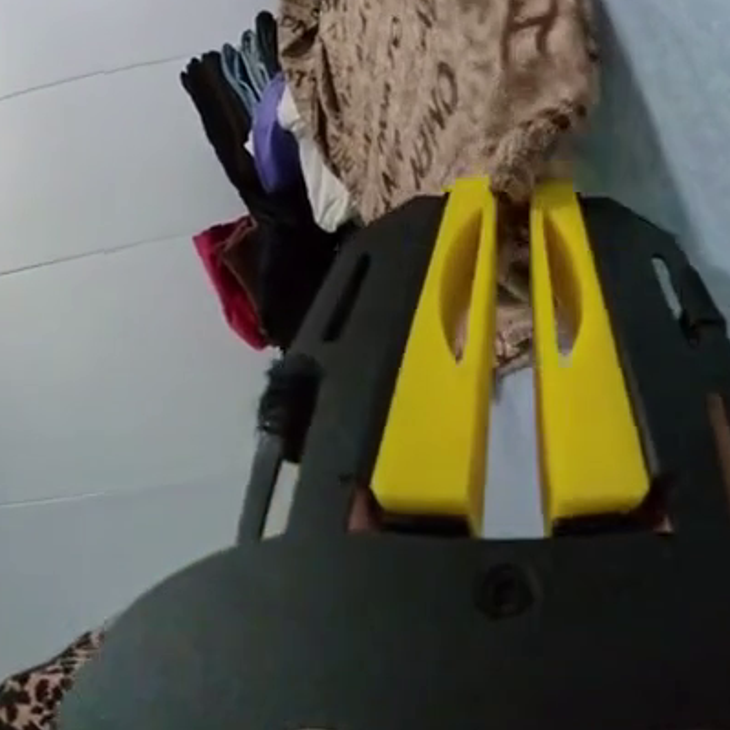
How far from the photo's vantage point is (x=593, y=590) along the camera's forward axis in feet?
0.169

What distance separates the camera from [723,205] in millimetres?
135

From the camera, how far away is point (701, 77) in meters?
0.121

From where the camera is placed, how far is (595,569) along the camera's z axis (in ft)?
0.173

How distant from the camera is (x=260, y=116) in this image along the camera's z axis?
0.877 m

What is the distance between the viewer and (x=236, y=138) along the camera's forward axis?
953 mm

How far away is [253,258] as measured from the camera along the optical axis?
3.330 feet

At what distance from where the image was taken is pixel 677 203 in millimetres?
156

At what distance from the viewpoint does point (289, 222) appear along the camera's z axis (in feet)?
3.017
